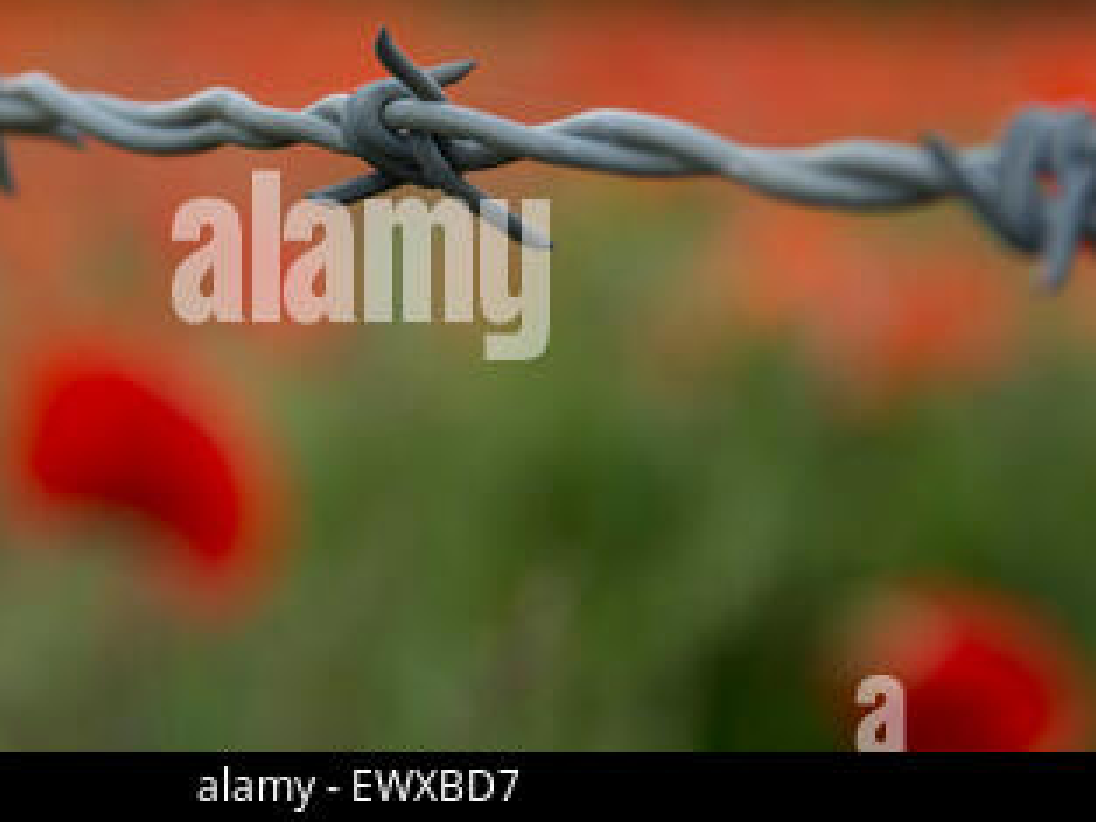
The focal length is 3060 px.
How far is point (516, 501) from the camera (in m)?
1.003
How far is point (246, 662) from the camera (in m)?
0.871
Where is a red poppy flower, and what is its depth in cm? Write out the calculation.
Position in the image: (148, 459)
Edges: (29, 386), (267, 536)
Apparent span = sqrt((267 - 29)**2 + (536 - 386)**2) = 281 px
True span ~ 7.0 cm
Distance = focal length * true span / apparent span = 3060 * 7.0 / 281 = 76.2 cm
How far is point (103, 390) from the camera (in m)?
0.751
